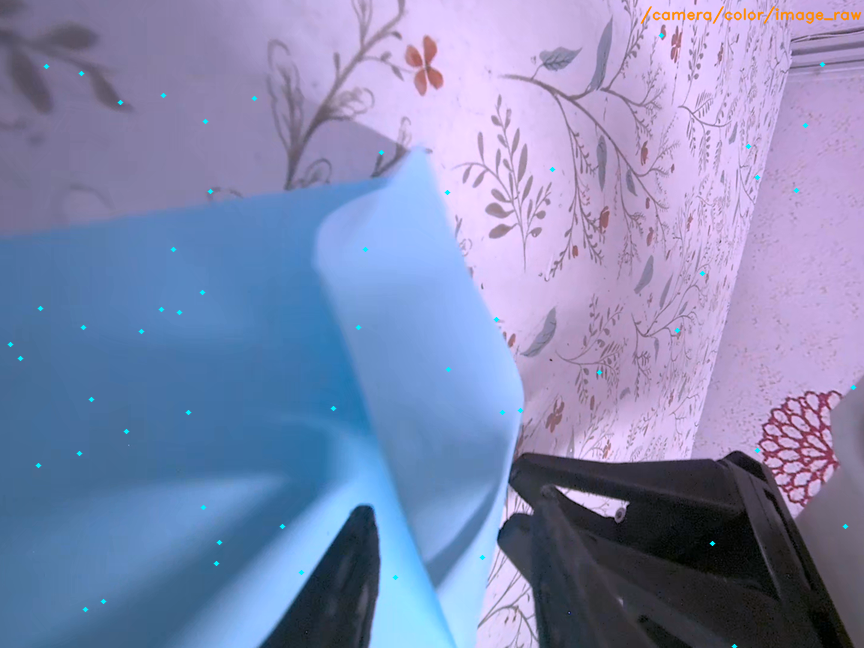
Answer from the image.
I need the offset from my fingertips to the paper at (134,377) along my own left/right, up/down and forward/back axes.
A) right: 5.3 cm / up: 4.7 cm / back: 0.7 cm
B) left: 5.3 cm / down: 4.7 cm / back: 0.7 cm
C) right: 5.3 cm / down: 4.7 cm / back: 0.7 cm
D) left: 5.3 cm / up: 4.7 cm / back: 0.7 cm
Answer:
D) left: 5.3 cm / up: 4.7 cm / back: 0.7 cm
